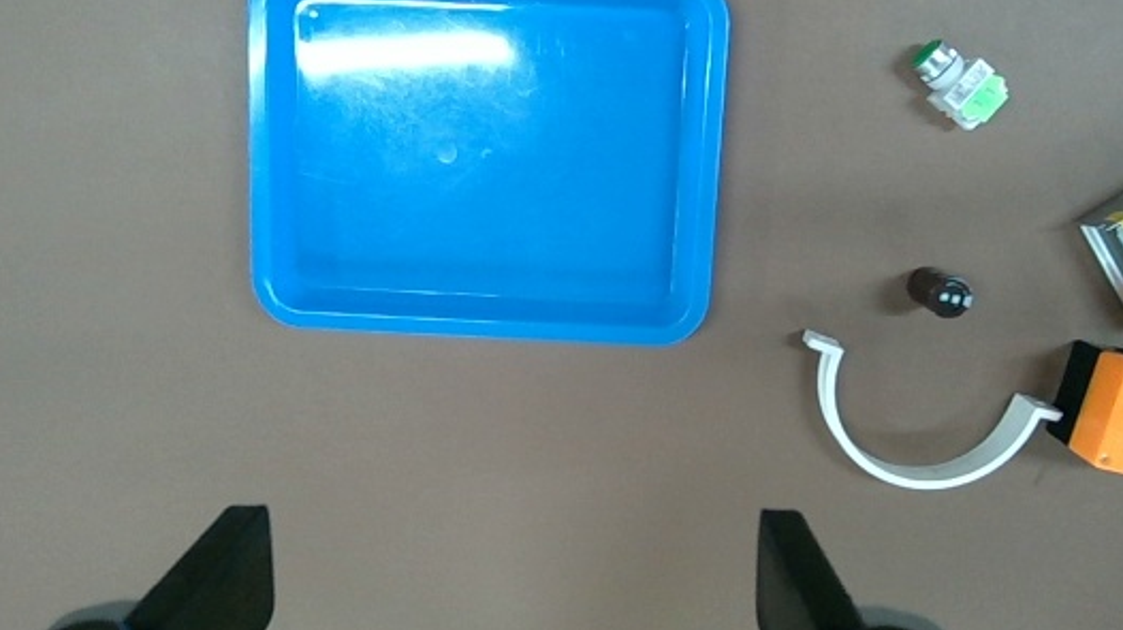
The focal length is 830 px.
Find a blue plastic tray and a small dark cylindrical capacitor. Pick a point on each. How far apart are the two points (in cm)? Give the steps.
Blue plastic tray: pixel (485, 139), depth ≈ 61.2 cm
Small dark cylindrical capacitor: pixel (936, 289), depth ≈ 58.6 cm
Difference across the image ≈ 34.0 cm
Depth difference = 61.2 - 58.6 = 2.6 cm
Total distance = √(difference across the image² + depth difference²) = √(34.0² + 2.6²) = 34.1 cm
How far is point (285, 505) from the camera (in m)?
0.664
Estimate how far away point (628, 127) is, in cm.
60.8
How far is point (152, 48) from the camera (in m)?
0.606
